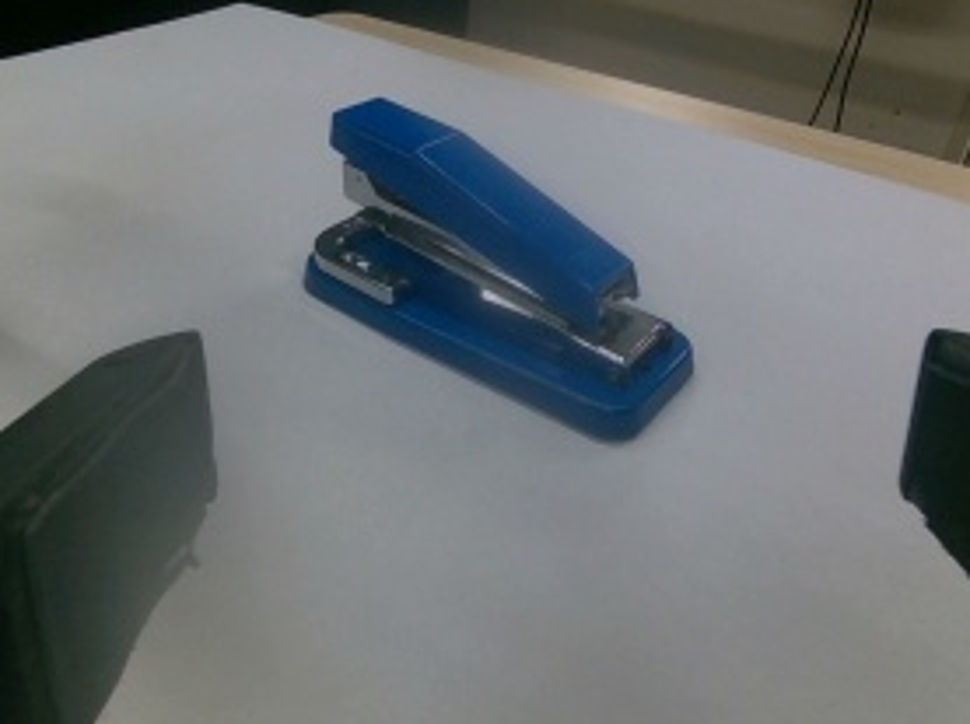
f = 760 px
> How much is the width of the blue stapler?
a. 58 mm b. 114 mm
a.
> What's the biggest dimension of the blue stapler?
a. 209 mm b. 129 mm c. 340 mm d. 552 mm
b.
